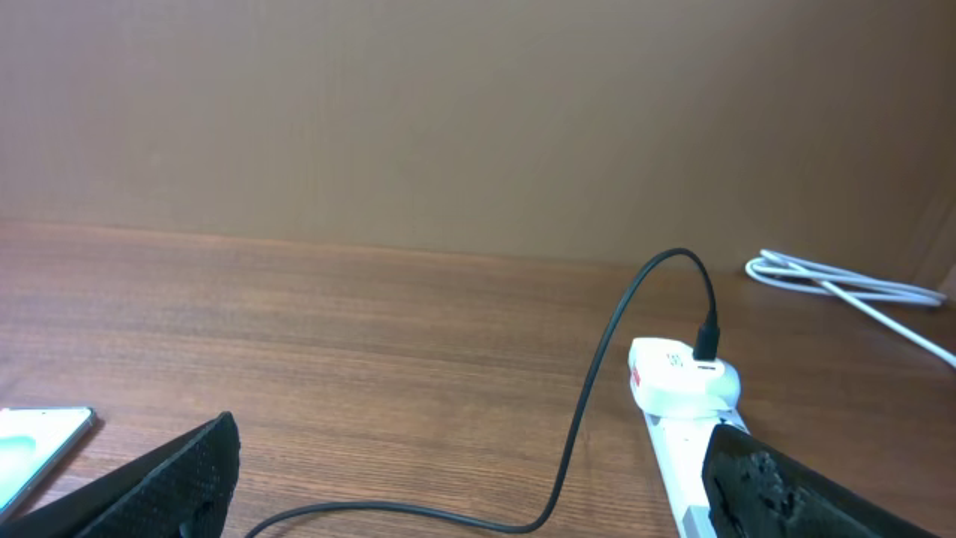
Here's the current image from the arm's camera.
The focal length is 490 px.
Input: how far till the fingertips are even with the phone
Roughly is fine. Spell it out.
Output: seventeen centimetres
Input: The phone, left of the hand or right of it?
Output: left
